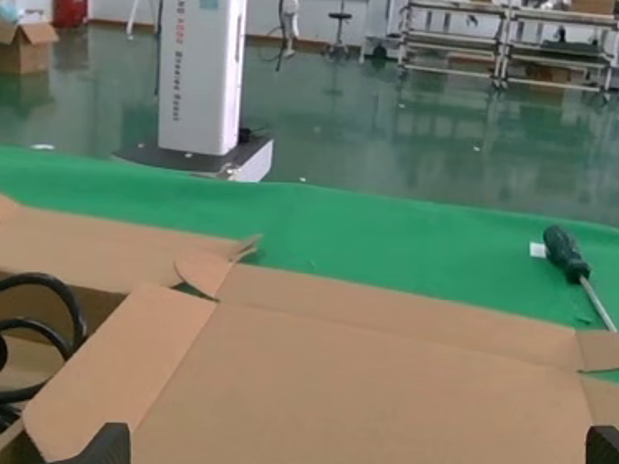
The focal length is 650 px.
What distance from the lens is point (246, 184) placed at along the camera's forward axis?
0.811 meters

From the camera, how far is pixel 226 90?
2.539 meters

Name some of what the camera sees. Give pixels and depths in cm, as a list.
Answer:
- lid (355, 418): 34.9 cm

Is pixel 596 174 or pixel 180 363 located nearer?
pixel 180 363

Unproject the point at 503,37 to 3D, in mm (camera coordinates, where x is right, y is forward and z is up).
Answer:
(1854, 6055, 1862)

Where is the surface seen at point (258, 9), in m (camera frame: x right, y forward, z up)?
(-0.495, 6.092, 2.149)

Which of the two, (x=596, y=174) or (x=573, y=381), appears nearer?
(x=573, y=381)

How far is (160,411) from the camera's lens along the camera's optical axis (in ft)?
1.106

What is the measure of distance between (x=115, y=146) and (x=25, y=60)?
2.218 metres

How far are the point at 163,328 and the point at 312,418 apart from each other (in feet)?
0.342

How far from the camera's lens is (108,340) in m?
0.358

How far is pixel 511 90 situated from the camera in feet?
20.053

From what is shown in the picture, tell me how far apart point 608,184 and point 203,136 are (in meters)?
2.441

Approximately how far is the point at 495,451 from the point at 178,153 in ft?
7.876

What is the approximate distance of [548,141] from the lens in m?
4.512

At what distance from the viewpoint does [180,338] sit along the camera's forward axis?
38.7 cm

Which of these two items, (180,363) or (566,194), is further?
(566,194)

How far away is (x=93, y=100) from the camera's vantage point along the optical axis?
4.498 meters
